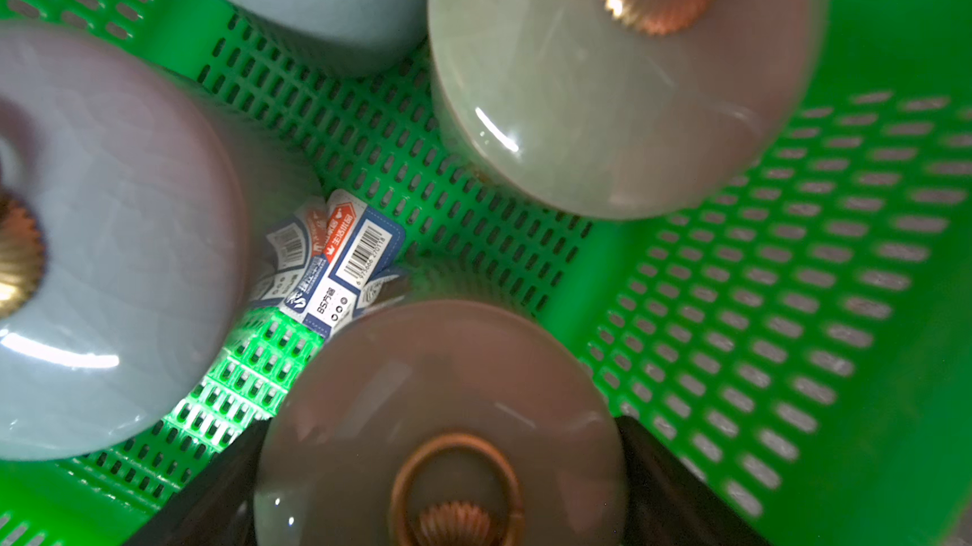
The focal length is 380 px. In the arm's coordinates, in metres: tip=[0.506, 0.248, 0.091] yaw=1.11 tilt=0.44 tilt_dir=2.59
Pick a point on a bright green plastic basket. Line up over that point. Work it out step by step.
Bright green plastic basket: pixel (777, 321)
Going straight down, the gripper lands at: (438, 444)
Gap right in the image: about 0.091 m
Gap up in the image: about 0.027 m
Image right, in the arm's axes = (cos(yaw), sin(yaw)) = (cos(1.11), sin(1.11)) = (0.445, 0.896)
Image up, in the arm's axes = (-sin(yaw), cos(yaw)) = (-0.896, 0.445)
Move = gap right * image right + gap up * image up = 0.091 * (0.445, 0.896) + 0.027 * (-0.896, 0.445) = (0.016, 0.094) m
Goal = tip + move = (0.506, 0.248) + (0.016, 0.094) = (0.522, 0.342) m
Length of the move = sqrt(0.016^2 + 0.094^2) = 0.095 m
Lined up before the move (within 0.02 m)? 0.095 >= 0.02, so no
